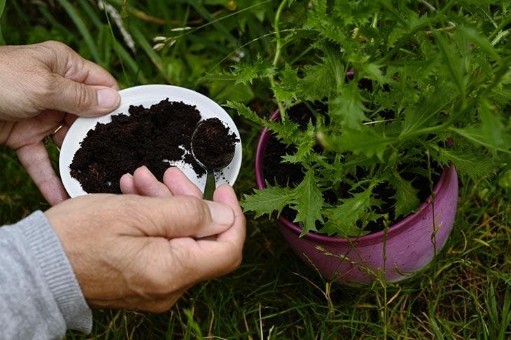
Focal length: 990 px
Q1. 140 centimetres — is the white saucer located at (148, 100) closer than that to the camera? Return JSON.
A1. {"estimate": true}

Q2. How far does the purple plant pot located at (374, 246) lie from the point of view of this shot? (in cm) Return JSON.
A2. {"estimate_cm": 73.9}

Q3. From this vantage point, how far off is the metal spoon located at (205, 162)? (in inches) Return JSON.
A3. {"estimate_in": 31.6}

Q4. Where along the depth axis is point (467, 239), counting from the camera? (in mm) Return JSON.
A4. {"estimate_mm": 846}

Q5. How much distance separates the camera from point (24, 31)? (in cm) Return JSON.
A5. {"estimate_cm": 103.0}

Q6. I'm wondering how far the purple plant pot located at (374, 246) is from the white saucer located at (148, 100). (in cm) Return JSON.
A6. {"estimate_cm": 24.6}

